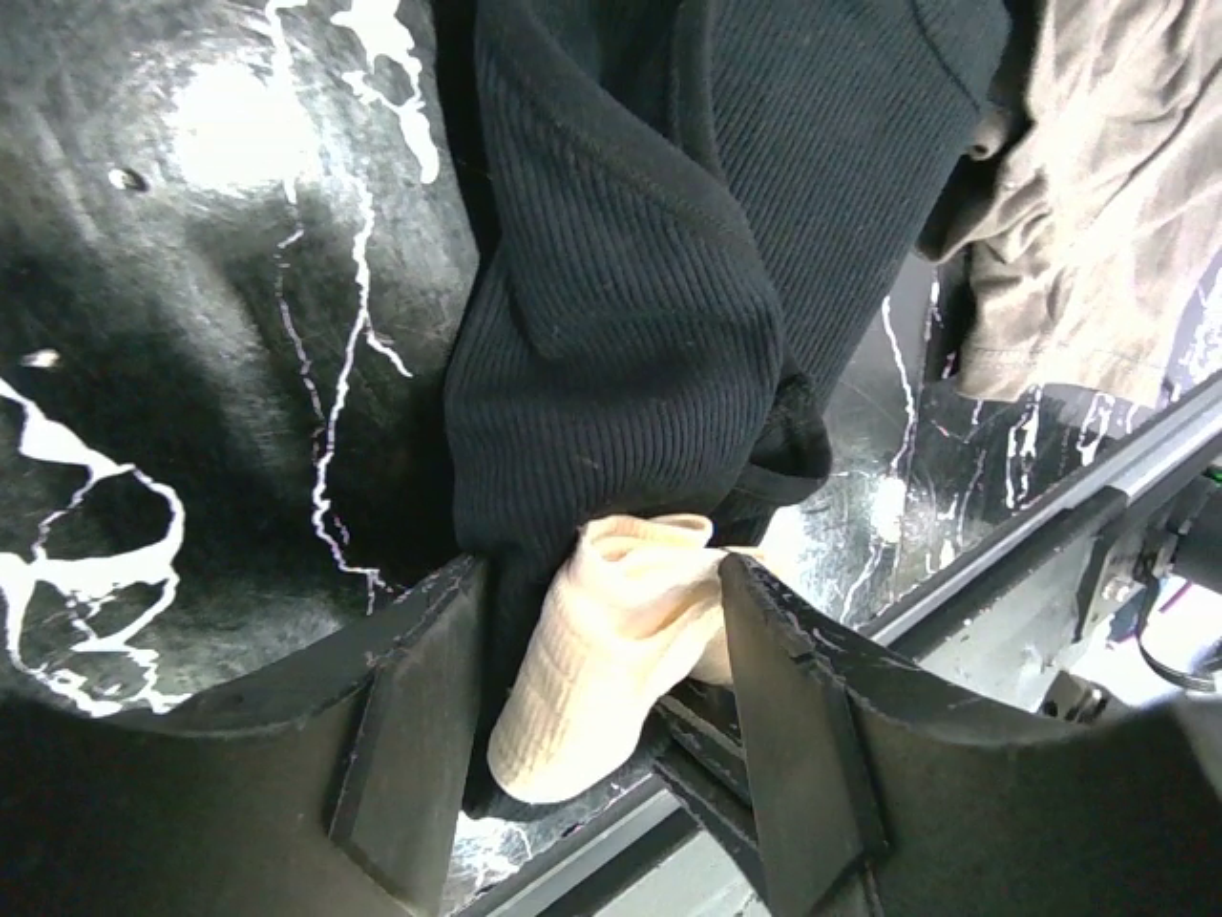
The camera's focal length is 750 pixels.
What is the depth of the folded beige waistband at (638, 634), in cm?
14.0
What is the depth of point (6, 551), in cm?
10.2
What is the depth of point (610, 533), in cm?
13.3
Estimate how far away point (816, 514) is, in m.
0.218
